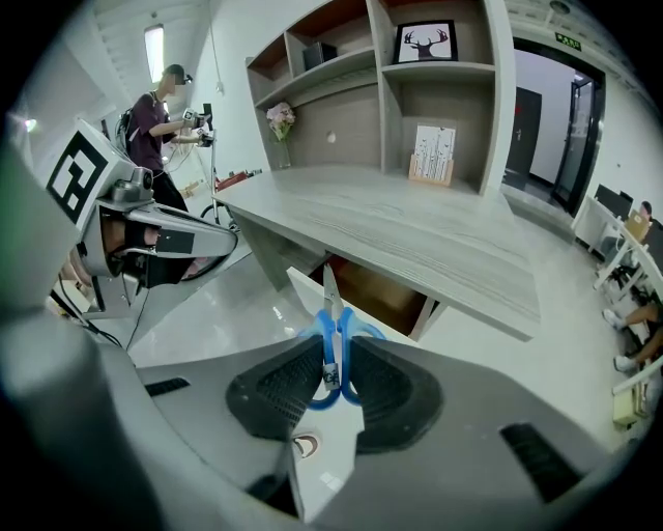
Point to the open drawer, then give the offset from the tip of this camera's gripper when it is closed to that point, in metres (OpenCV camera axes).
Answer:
[374, 291], offset (0.078, 0.004, 0.175)

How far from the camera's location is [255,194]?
1.362 ft

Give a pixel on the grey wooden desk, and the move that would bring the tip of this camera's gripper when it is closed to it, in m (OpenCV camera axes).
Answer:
(415, 229), offset (0.109, -0.093, 0.080)

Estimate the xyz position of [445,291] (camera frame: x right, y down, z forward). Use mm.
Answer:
(94, 26, 117)

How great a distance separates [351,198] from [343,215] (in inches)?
2.69

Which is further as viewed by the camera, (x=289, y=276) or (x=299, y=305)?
(x=299, y=305)

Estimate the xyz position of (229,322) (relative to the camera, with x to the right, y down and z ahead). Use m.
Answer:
(-0.698, 0.400, 0.872)

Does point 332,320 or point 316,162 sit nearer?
point 332,320

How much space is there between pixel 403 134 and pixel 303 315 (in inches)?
38.55

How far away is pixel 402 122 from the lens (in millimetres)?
357

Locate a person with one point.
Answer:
[160, 114]

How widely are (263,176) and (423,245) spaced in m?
0.740

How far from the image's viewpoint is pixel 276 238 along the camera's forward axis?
887 millimetres

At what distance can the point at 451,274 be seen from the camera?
0.129 metres

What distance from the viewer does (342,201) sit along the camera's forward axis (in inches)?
10.87

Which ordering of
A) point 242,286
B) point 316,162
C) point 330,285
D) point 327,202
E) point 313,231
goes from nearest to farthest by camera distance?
point 330,285 → point 313,231 → point 327,202 → point 316,162 → point 242,286

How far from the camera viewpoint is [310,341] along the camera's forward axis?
97 mm

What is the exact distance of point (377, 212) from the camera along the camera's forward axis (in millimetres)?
231

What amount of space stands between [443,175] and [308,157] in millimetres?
634

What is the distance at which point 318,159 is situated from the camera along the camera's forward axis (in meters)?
0.658
